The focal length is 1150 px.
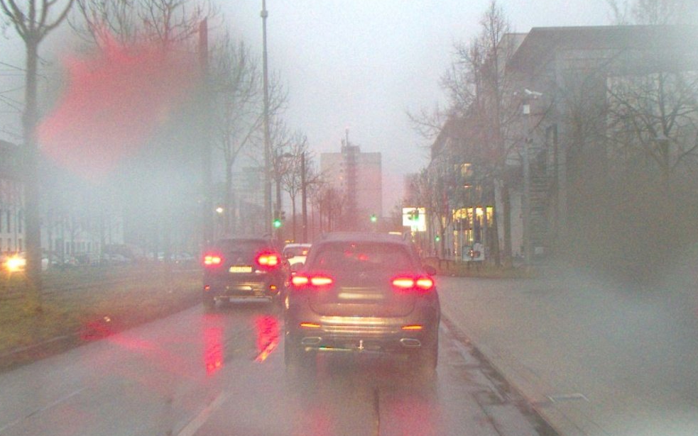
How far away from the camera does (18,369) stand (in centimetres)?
1371

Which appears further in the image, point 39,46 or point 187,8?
point 187,8

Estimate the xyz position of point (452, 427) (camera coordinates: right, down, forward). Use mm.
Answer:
(1152, 2219, 12648)

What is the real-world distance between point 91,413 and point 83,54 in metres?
22.7

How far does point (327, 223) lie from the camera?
12924mm

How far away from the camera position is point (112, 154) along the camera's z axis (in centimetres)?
7260

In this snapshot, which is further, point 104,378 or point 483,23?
point 483,23

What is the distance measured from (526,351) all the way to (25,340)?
22.4 feet

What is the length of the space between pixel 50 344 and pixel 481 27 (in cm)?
3855

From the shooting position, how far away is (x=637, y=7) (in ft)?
65.2

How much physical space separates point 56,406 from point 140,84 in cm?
2247

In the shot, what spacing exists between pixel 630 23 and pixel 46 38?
10042mm

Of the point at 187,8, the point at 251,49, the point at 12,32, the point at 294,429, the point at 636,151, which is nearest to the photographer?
the point at 294,429

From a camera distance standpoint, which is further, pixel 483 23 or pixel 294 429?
pixel 483 23

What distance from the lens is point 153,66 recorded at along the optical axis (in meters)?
33.0

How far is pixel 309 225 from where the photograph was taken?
12915 millimetres

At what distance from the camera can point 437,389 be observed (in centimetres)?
1278

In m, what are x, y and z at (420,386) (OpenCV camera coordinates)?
(0.80, 1.78, 12.67)

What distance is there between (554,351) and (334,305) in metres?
3.93

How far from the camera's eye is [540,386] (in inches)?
464

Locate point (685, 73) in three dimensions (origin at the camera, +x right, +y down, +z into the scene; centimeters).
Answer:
(581, -238, 1961)

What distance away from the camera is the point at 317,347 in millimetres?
12865

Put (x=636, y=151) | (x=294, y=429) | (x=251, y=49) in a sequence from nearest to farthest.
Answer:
(x=294, y=429) → (x=251, y=49) → (x=636, y=151)
